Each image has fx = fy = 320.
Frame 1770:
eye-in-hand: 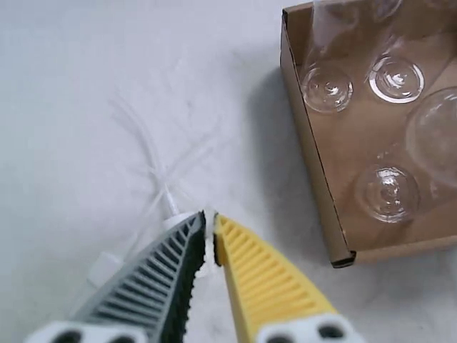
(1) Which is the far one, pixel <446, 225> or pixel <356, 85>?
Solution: pixel <356, 85>
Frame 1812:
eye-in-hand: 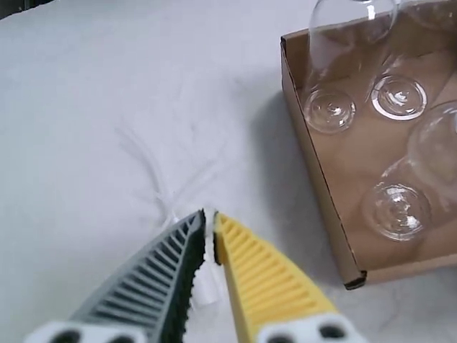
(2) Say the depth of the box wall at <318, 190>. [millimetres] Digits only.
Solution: 204
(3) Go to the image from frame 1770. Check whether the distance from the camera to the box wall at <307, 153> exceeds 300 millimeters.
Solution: No
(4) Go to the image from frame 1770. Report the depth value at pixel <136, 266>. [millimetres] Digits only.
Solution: 100
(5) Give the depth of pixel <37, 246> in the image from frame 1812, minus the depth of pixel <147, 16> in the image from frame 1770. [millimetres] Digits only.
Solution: -52
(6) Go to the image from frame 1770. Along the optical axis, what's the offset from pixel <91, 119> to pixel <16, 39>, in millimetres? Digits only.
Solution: 39
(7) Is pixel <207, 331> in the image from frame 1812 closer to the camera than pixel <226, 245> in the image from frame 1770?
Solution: No
